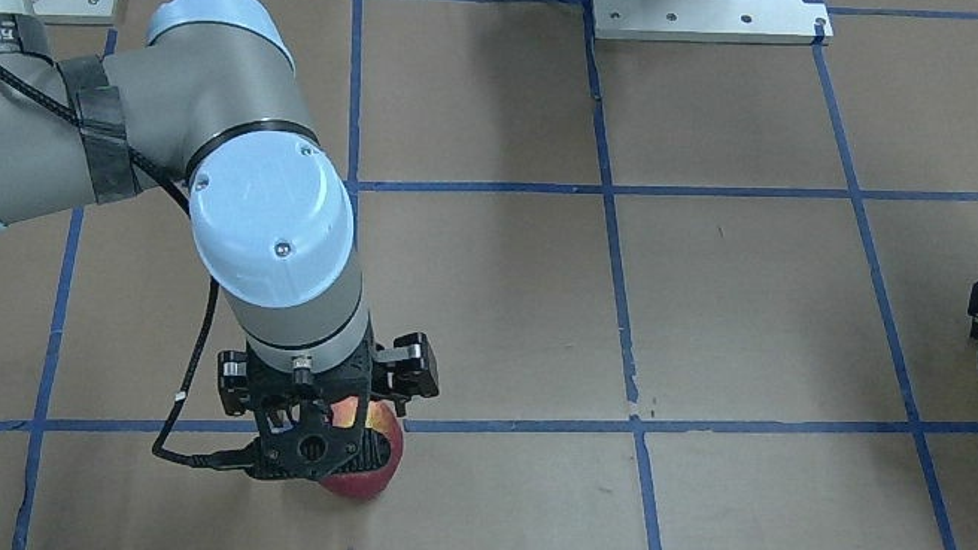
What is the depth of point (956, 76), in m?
1.079
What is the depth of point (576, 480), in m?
0.839
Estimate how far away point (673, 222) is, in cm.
96.6
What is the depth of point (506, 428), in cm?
85.9
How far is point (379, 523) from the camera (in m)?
0.812
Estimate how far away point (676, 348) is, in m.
0.903
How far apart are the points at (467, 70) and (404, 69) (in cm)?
6.3
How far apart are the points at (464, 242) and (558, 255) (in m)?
0.086
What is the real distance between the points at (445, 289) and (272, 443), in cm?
34.1
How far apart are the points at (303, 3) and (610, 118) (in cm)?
34.1
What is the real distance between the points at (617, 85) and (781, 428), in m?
0.379
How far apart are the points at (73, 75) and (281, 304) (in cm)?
16.5
